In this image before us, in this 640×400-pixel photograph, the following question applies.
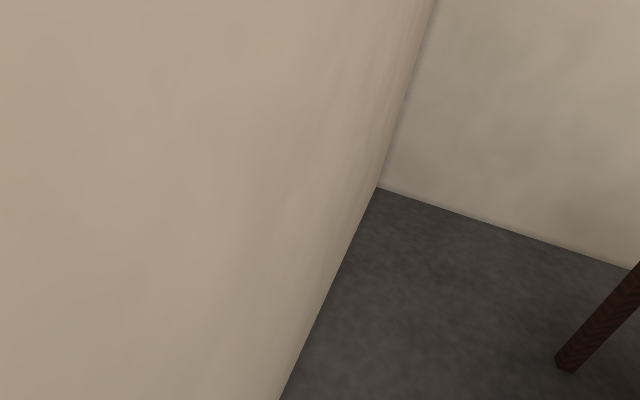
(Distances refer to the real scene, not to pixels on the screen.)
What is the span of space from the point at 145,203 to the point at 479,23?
6.734 feet

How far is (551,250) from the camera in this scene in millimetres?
2118

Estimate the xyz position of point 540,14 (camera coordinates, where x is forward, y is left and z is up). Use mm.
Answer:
(1689, -1072, 902)

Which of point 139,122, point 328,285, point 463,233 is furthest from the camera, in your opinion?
point 463,233

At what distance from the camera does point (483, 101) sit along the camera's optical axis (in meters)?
1.942

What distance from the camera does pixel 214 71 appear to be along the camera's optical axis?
8.19 inches

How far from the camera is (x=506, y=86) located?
187.3 cm

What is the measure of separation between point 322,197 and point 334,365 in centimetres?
80.3

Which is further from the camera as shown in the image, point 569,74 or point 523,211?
point 523,211

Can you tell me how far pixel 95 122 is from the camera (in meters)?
0.143

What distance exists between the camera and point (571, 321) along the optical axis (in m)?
1.624

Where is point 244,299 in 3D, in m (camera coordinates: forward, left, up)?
(0.412, 0.089, -0.118)

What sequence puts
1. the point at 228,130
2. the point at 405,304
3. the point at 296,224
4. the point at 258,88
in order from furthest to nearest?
the point at 405,304 > the point at 296,224 > the point at 258,88 > the point at 228,130

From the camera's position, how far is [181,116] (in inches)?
7.59

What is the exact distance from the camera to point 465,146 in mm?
2084

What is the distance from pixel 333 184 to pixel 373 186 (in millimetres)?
1402

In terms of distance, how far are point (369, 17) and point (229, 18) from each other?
1.326 ft

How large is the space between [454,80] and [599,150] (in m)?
0.854

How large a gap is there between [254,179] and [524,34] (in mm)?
1968

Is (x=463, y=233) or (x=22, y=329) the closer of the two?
(x=22, y=329)

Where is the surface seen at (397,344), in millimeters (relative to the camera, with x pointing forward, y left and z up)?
(1337, -298, -556)

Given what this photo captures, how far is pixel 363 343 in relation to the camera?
1313mm
